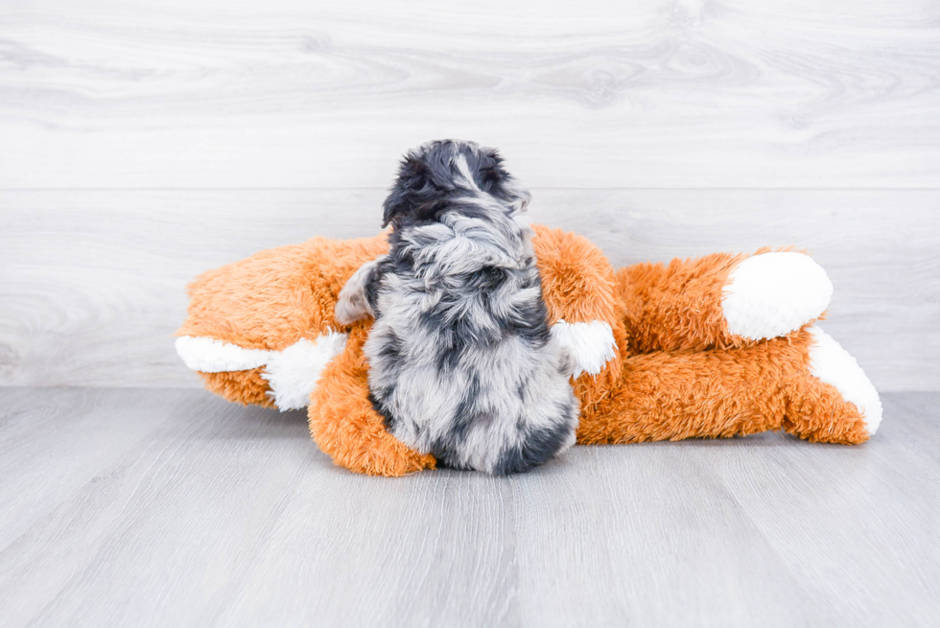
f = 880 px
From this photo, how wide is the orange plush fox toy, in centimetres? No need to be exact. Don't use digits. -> eighteen centimetres
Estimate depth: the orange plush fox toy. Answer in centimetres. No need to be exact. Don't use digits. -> seventy-three centimetres
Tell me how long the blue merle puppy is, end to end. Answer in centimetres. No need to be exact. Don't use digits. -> twenty-five centimetres
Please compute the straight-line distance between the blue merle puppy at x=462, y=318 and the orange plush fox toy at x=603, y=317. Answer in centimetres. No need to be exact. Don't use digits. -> thirteen centimetres
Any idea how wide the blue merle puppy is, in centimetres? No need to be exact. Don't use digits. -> fifteen centimetres
